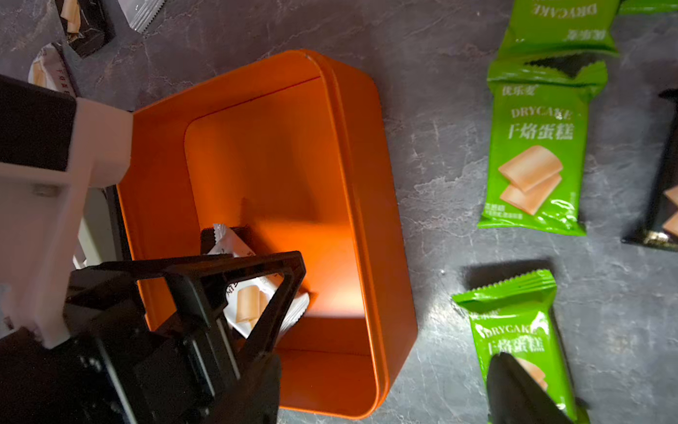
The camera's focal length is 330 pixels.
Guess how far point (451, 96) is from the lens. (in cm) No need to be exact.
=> 18
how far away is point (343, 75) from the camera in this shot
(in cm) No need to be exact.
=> 17
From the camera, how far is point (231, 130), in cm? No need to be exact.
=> 27
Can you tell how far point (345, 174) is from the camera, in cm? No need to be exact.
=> 16
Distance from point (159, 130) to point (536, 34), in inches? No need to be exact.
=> 10
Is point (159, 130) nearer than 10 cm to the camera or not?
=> no
